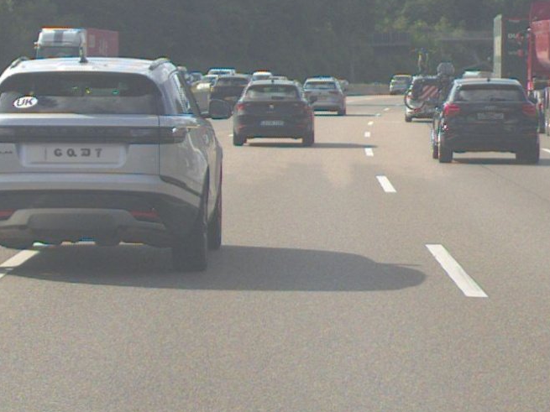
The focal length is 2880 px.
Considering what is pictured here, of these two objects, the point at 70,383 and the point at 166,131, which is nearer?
the point at 70,383

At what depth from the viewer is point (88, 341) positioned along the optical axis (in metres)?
16.3

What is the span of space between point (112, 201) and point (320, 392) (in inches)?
248

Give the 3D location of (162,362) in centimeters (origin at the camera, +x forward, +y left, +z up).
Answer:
(1488, 58, -80)

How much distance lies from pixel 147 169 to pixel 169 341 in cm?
382

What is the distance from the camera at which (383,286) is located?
20.4m

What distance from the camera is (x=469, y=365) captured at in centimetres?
1504

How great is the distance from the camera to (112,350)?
15748mm

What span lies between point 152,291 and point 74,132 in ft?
3.99

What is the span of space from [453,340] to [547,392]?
2.76 meters

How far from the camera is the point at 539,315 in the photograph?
59.2 feet

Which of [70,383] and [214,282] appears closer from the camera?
[70,383]

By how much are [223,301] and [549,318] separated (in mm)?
2362

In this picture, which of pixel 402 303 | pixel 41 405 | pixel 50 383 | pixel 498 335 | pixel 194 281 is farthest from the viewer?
pixel 194 281

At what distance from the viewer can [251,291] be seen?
65.6 feet

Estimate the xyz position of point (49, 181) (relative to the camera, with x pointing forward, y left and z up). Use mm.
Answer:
(19921, 1555, 165)

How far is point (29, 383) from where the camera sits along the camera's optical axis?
46.3 feet

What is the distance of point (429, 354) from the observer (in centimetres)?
1558

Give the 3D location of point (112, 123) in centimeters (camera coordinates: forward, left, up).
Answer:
(1994, 112, 57)

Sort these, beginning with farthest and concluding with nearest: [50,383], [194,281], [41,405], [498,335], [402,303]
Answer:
[194,281], [402,303], [498,335], [50,383], [41,405]

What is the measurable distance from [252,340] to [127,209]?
3.59m

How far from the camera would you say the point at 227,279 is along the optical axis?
21193 millimetres

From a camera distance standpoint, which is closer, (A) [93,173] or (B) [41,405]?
(B) [41,405]
